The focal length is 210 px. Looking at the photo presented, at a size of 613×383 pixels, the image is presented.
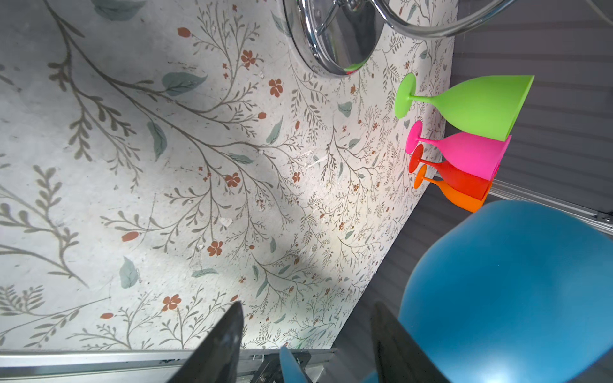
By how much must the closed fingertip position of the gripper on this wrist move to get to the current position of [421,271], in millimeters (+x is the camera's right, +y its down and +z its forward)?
(70, -6, 36)

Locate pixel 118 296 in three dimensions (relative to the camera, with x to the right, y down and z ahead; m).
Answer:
(-0.160, 0.083, 0.182)

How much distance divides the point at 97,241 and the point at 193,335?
6.34 inches

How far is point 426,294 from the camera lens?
0.12 m

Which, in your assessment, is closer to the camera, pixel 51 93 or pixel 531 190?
pixel 51 93

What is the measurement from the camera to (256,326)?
1.115 ft

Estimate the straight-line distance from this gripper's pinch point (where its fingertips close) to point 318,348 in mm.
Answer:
595

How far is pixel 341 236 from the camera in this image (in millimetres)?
437

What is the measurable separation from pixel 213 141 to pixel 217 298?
18.0 cm

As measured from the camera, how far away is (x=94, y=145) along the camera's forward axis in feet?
0.45

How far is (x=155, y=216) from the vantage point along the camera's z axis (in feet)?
0.59

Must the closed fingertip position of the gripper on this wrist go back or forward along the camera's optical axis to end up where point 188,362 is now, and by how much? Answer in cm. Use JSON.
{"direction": "back", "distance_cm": 3.1}

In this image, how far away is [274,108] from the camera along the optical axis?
0.22m

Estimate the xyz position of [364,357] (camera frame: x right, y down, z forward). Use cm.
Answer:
(18.0, 48.5, 67.0)

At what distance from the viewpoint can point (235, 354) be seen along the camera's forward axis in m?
0.09

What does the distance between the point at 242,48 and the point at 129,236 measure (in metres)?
0.17

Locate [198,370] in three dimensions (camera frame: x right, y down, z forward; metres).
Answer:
(-0.031, 0.047, 0.061)

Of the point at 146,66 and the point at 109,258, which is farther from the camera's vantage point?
the point at 109,258

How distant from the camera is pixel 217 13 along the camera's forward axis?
0.519 ft

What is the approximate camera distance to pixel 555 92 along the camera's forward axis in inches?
18.38

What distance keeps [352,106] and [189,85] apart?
21.6cm

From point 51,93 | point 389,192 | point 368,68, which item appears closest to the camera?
point 51,93

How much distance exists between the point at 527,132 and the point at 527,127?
0.56 inches

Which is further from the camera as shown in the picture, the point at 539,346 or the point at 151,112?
the point at 151,112

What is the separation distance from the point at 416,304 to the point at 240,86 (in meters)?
0.20

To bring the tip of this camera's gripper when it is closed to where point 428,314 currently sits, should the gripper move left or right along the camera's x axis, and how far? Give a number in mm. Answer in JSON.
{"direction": "right", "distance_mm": 65}

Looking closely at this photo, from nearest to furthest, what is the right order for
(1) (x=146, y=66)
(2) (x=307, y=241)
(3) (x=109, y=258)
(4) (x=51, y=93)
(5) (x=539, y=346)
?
(5) (x=539, y=346), (4) (x=51, y=93), (1) (x=146, y=66), (3) (x=109, y=258), (2) (x=307, y=241)
